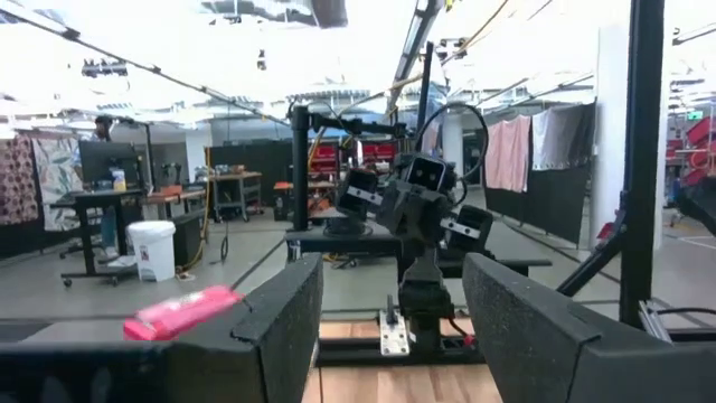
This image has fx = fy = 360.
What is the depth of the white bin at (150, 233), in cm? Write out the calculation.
Physical size: about 60.1 cm
Edges: (151, 221), (151, 279)
Size in pixels = 279 - 221 = 58 px
Depth = focal length * physical size / size in pixels = 360 * 60.1 / 58 = 373.0 cm
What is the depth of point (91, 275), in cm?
368.1
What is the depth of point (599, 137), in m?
3.895
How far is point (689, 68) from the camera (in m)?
4.252
